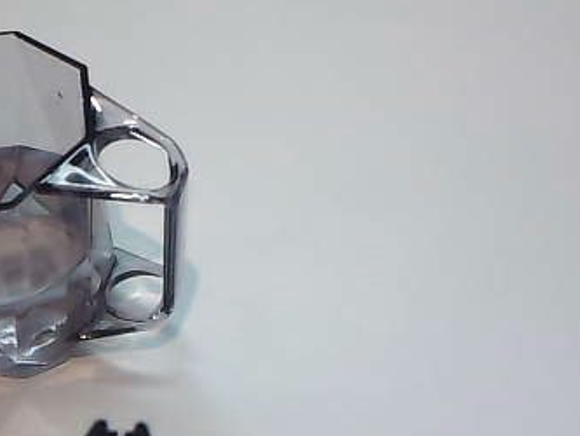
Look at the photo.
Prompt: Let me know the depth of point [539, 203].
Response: 35.0 centimetres

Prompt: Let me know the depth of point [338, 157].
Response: 35.9 centimetres

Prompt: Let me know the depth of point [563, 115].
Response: 38.3 centimetres

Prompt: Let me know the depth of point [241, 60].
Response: 39.8 centimetres

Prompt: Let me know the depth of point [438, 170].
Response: 35.8 centimetres

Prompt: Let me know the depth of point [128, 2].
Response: 42.3 centimetres

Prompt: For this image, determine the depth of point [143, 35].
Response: 40.6 centimetres

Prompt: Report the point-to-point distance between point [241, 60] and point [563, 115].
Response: 15.4 centimetres

